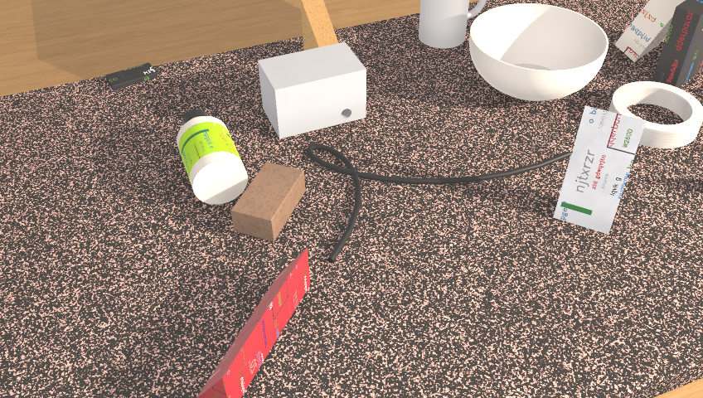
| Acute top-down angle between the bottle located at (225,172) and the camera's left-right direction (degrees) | 68 |
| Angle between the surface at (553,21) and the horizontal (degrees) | 80 |
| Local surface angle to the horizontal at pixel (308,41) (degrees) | 90 |
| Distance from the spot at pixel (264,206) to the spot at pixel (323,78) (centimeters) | 18.3 |
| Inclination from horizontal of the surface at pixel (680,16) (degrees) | 90 |
